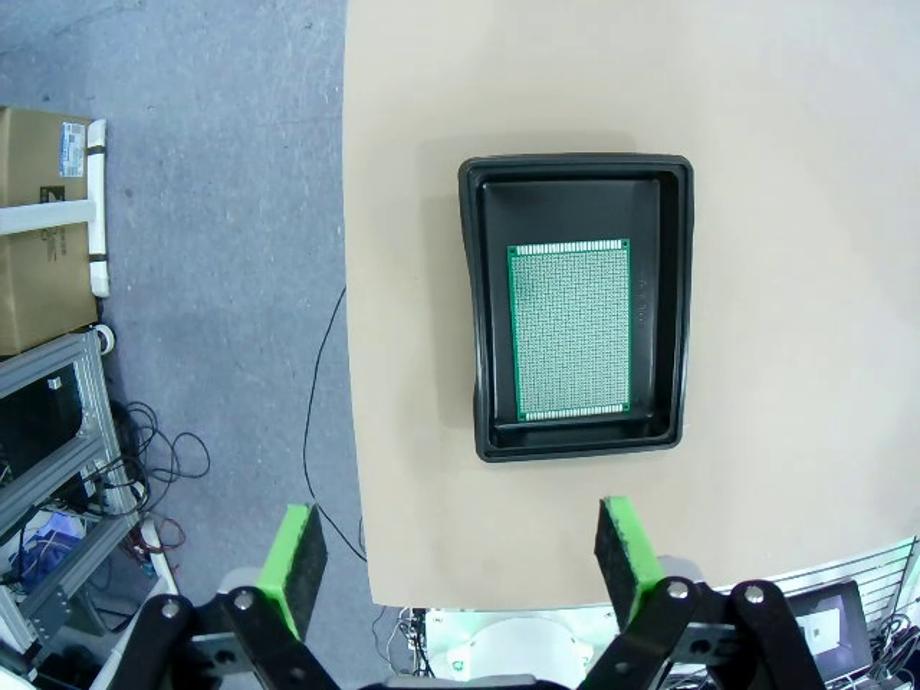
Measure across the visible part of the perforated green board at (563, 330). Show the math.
Actual span: about 7.9 cm
Endpoints: (512, 333), (630, 327)
Apparent span = sqrt((630 - 512)^2 + (333 - 327)^2) = 118 px
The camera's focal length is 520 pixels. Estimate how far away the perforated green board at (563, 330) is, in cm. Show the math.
Depth = focal length * actual span / apparent span = 520 * 7.9 / 118 = 34.8 cm
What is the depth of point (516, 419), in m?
0.351
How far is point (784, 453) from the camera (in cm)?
36.3
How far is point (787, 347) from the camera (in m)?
0.338
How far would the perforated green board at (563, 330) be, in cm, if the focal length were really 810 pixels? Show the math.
Depth = focal length * actual span / apparent span = 810 * 7.9 / 118 = 54.2 cm
